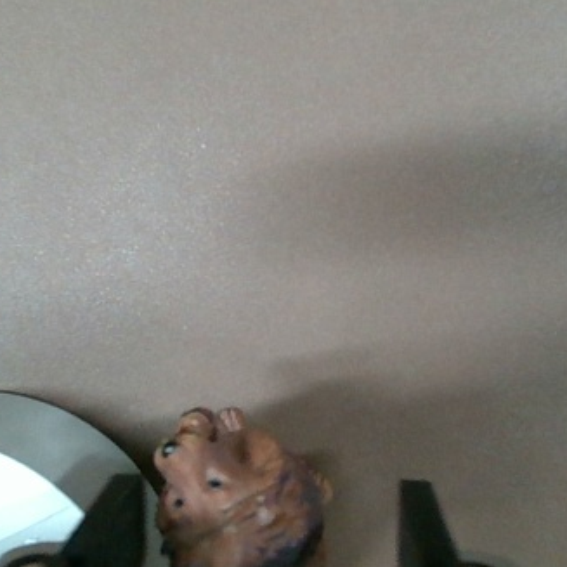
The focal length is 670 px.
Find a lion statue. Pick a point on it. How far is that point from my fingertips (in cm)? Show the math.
Where the fingertips would meet: pixel (270, 537), depth ≈ 16.4 cm
Lion statue: pixel (240, 508), depth ≈ 13.1 cm
Ahead = object depth − fingertip depth = 13.1 − 16.4 = -3.3 cm
Right of the fingertips ≈ -0.4 cm
Down from the fingertips ≈ -1.8 cm
Total distance = √(ahead² + right² + down²) = √((-3.3)² + (-0.4)² + (-1.8)²) = 3.8 cm
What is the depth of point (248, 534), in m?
0.131
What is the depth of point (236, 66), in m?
0.184
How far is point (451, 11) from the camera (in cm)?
18.0
